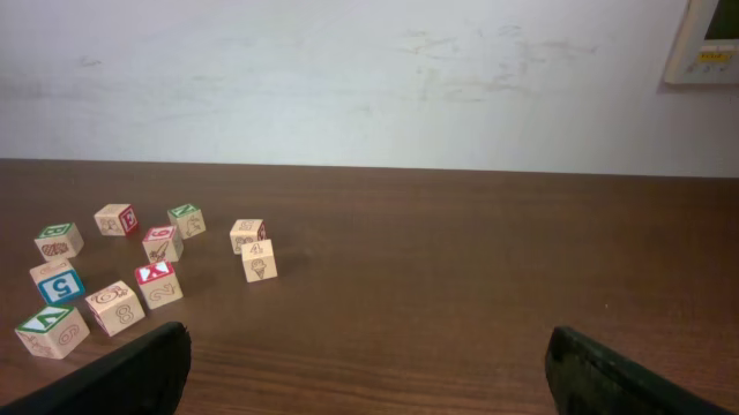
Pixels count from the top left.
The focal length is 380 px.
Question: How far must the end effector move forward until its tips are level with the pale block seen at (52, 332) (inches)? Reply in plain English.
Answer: Ignoring sideways offset, the pale block seen at (52, 332) is ahead of the fingertips along the gripper's axis by 6.0 in.

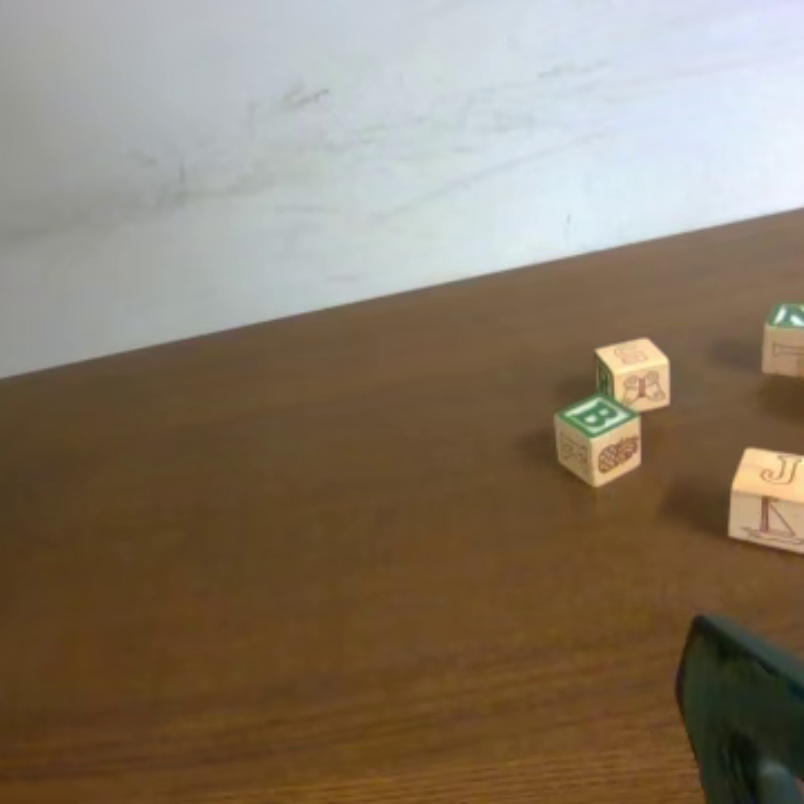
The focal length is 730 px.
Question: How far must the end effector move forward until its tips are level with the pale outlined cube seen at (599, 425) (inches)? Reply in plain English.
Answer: Ignoring sideways offset, the pale outlined cube seen at (599, 425) is ahead of the fingertips along the gripper's axis by 9.6 in.

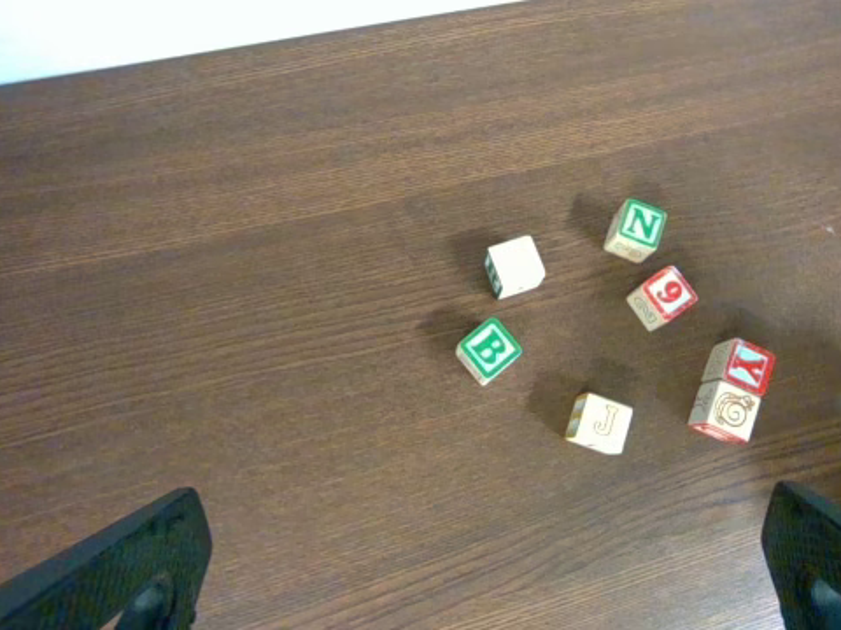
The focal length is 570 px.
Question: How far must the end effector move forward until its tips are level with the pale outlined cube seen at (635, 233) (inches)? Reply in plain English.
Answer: Ignoring sideways offset, the pale outlined cube seen at (635, 233) is ahead of the fingertips along the gripper's axis by 12.1 in.

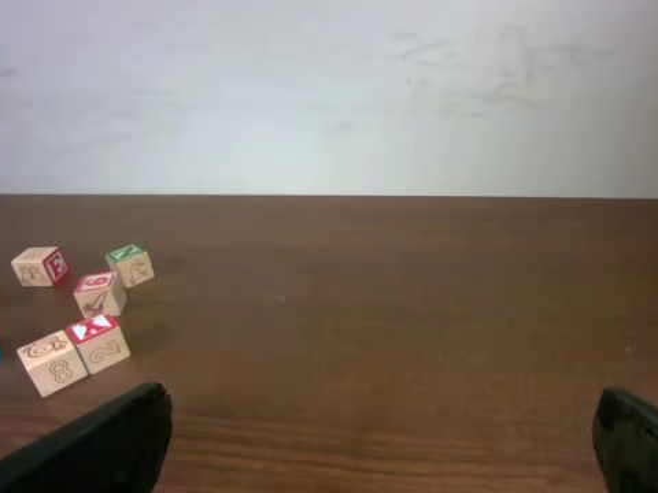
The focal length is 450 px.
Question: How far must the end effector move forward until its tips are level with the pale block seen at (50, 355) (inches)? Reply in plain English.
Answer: Ignoring sideways offset, the pale block seen at (50, 355) is ahead of the fingertips along the gripper's axis by 7.1 in.

